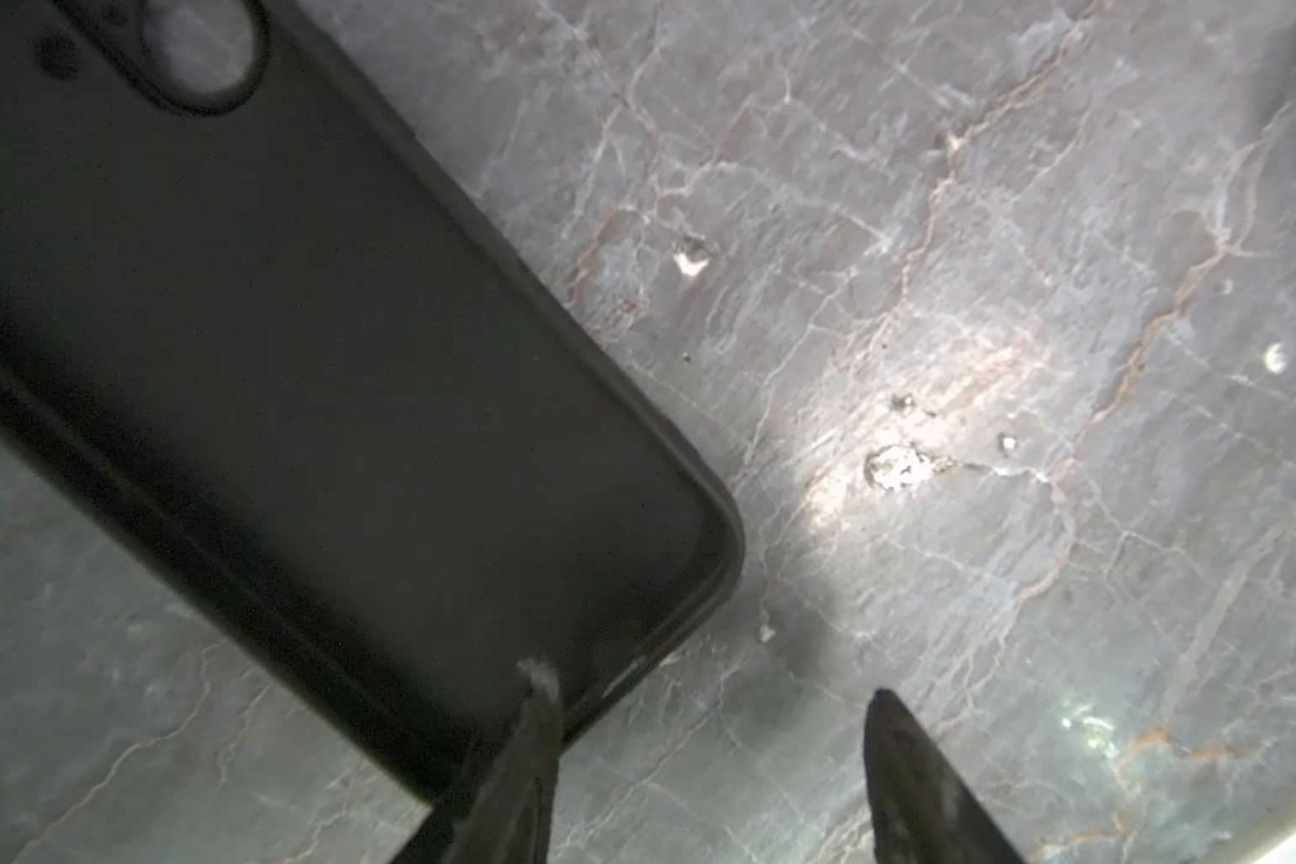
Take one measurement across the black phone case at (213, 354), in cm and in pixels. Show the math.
Actual size ≈ 7.8 cm
Edges: (67, 488), (429, 158)
Size in the image = √((429 − 67)² + (488 − 158)²) = 490 px
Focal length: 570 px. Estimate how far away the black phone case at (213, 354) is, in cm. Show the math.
Depth = focal length × actual size ÷ size in the image = 570 × 7.8 ÷ 490 = 9.1 cm
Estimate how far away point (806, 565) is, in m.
0.108
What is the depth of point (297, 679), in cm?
10.1
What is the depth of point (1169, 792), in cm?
12.2
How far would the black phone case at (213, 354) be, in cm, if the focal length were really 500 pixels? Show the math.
Depth = focal length × actual size ÷ size in the image = 500 × 7.8 ÷ 490 = 8.0 cm
